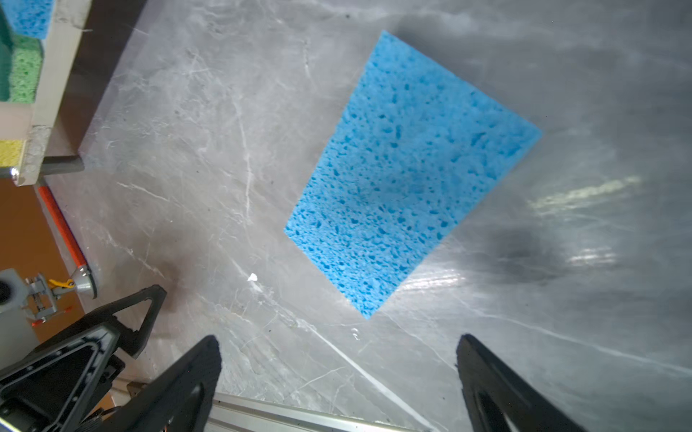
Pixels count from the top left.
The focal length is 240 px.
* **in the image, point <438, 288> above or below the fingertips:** above
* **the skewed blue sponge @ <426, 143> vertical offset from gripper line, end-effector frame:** 6.4 cm up
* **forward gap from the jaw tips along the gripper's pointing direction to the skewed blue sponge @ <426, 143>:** 5.1 cm
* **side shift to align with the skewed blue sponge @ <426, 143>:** 4.0 cm right
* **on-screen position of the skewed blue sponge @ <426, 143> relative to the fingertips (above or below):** above
